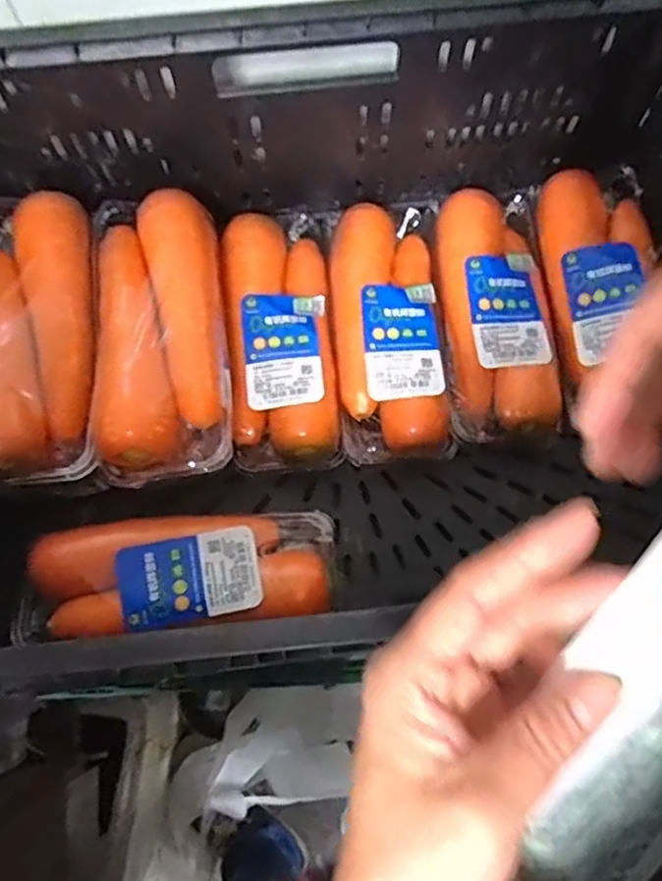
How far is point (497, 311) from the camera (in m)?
0.559
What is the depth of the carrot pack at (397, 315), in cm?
58.0
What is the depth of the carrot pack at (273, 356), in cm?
57.7
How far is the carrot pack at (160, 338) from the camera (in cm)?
52.2
